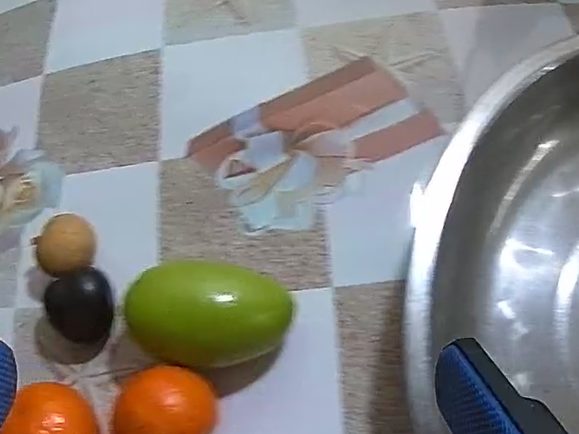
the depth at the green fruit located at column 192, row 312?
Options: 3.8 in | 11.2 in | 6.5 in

6.5 in

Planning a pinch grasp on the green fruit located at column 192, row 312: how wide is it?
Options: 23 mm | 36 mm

36 mm

